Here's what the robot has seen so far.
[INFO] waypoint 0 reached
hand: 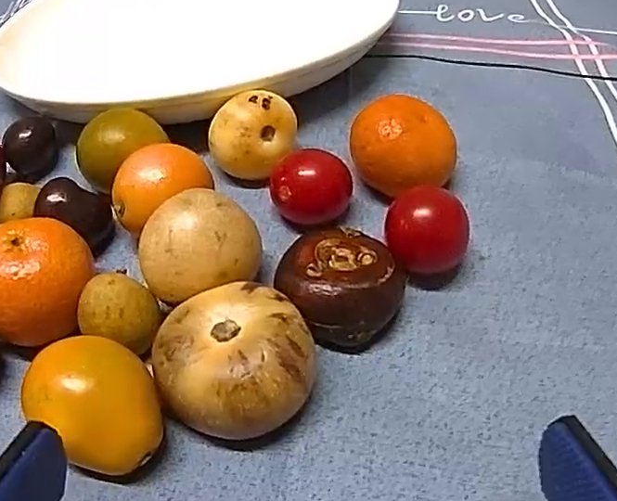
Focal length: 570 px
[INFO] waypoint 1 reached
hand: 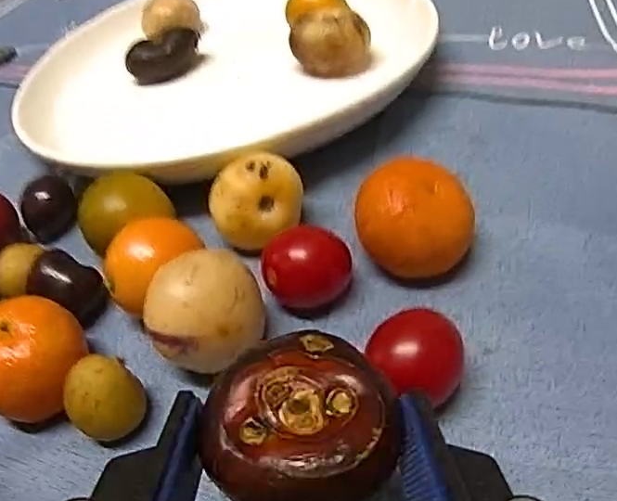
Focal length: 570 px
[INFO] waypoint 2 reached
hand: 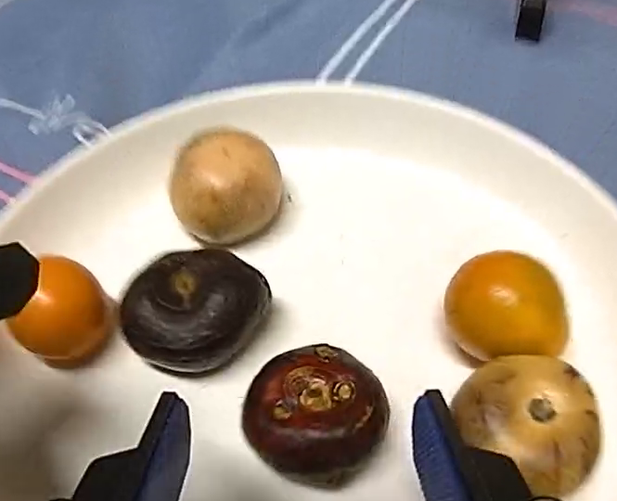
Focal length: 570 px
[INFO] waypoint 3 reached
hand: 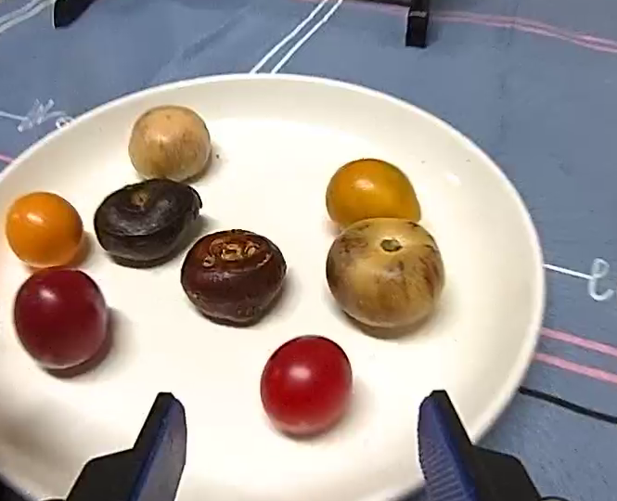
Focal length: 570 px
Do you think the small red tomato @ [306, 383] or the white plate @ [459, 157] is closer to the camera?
The small red tomato.
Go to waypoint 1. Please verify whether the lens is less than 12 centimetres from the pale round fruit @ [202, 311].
No.
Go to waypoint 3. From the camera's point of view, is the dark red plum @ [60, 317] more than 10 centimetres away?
Yes.
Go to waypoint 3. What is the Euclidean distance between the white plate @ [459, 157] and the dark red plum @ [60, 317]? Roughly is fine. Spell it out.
Nineteen centimetres.
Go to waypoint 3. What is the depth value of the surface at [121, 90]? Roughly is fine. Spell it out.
Thirty-seven centimetres.
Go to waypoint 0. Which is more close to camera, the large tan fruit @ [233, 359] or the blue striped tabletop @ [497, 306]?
The large tan fruit.
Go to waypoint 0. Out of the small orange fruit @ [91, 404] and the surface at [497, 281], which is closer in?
The small orange fruit @ [91, 404].
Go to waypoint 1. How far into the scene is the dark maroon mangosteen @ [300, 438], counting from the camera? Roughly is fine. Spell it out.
Ten centimetres.
